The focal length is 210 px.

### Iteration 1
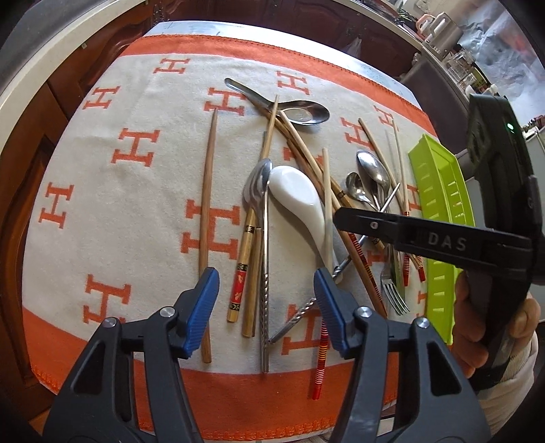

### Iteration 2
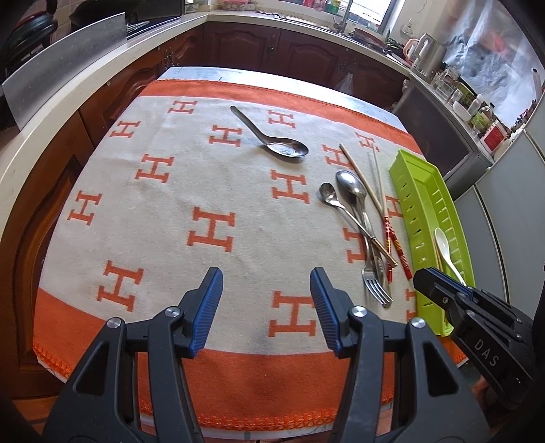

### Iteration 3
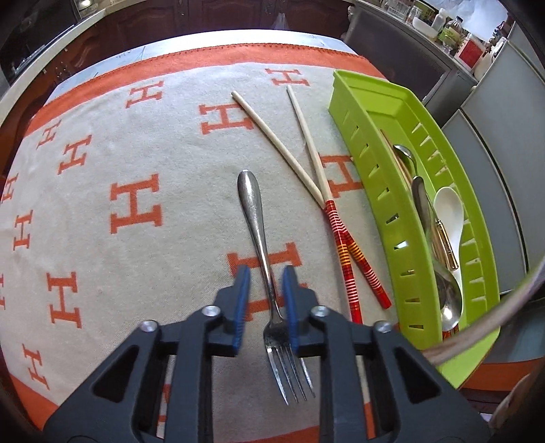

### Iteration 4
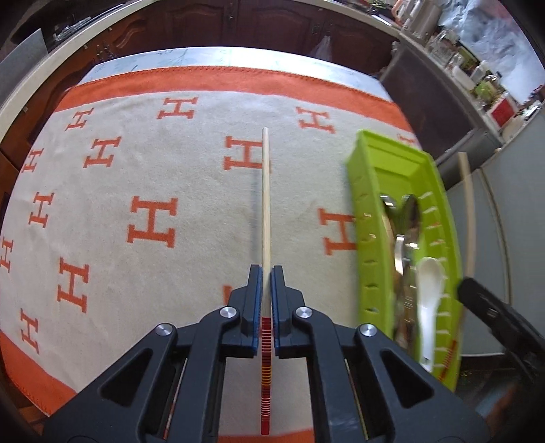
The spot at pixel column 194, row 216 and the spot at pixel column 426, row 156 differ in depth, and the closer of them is the spot at pixel column 194, row 216.
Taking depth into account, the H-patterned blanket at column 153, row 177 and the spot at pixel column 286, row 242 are 13.8 cm apart.
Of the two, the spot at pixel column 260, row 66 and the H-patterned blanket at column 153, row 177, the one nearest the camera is the H-patterned blanket at column 153, row 177.
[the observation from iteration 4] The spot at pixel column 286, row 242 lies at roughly 17.5 cm from the camera.
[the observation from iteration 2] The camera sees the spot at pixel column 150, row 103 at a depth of 30.4 cm.
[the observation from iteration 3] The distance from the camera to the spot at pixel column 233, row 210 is 14.4 cm.
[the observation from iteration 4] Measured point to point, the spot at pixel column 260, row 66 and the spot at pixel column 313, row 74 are 9.5 cm apart.
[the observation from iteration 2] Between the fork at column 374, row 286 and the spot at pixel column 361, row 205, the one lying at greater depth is the spot at pixel column 361, row 205.
